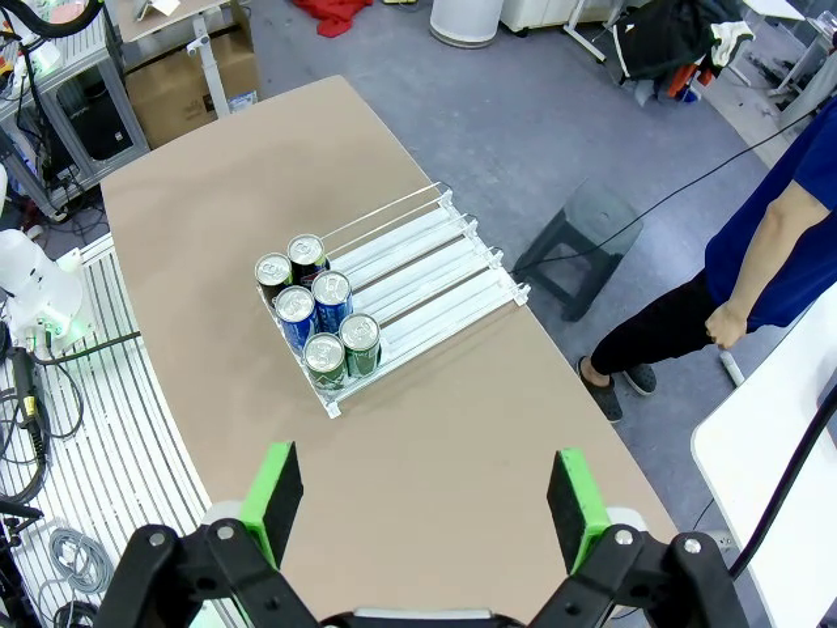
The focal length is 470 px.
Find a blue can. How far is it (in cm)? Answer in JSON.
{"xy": [330, 288], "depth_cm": 60.9}
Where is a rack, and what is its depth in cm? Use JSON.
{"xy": [425, 278], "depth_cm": 78.3}
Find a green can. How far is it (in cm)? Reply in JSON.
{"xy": [358, 327], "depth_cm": 59.2}
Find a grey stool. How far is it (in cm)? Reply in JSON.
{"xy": [594, 212], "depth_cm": 148.0}
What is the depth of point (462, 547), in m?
0.625
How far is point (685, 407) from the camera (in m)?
1.732
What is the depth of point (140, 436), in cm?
76.1
